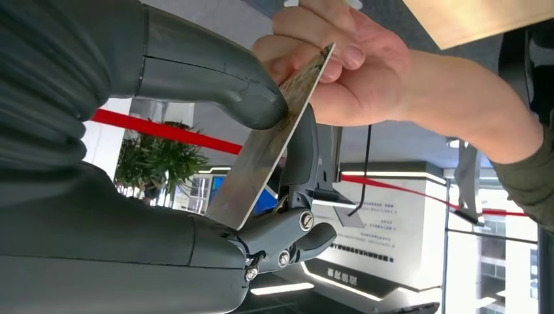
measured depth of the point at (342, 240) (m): 4.57
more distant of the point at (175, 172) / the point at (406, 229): point at (406, 229)
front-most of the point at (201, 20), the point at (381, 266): point at (201, 20)
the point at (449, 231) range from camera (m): 4.21
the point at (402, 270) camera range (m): 4.01
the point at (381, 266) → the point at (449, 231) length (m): 1.16
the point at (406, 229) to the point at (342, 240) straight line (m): 1.00
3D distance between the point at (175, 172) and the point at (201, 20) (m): 1.62
